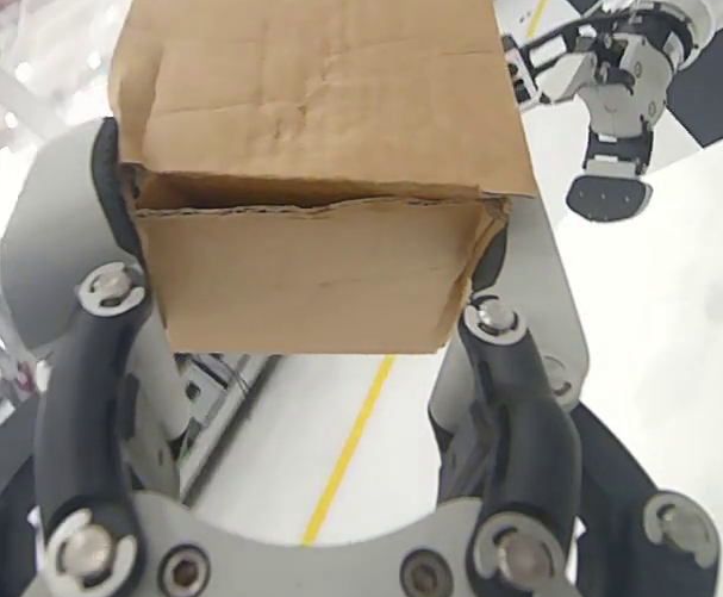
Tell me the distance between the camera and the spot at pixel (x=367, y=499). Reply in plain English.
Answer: That's 208.3 cm.
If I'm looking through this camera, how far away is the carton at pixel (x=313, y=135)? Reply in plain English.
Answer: Roughly 9.8 cm from the viewpoint.
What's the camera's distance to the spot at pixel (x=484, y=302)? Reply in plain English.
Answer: That's 9.4 cm.
